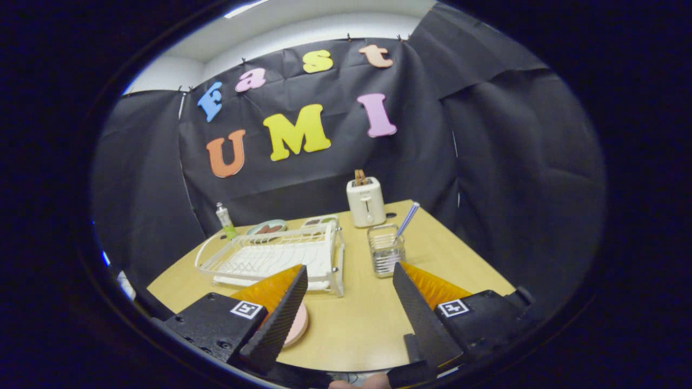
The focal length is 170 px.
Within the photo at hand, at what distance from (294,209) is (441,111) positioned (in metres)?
1.095

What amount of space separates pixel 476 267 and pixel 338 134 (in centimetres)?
90.0

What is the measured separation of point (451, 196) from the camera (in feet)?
3.066

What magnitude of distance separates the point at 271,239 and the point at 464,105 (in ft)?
3.868

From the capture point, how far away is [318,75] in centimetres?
78.0

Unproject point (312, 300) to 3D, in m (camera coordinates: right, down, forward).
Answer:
(-0.080, 0.238, 0.294)

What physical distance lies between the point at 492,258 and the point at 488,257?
0.034 metres

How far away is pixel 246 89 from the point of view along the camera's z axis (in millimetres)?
741

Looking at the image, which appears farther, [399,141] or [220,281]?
[399,141]

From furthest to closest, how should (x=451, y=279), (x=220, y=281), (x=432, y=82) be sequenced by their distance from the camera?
(x=432, y=82), (x=220, y=281), (x=451, y=279)

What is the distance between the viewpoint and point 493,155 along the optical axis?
55.5 centimetres

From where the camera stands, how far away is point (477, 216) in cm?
76.0

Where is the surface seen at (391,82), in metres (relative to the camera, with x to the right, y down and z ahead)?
(0.239, -0.789, 0.776)

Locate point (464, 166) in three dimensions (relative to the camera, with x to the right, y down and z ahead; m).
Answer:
(0.634, -0.212, 0.810)

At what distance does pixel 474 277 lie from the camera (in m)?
0.248

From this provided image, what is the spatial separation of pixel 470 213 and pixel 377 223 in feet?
2.051

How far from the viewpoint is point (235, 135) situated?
32.50 inches

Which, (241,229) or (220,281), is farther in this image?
(241,229)

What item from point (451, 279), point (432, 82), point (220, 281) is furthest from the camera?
point (432, 82)

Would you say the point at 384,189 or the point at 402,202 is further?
the point at 384,189

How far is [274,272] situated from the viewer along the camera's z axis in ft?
1.315

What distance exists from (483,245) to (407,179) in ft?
2.056

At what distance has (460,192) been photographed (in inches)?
35.43
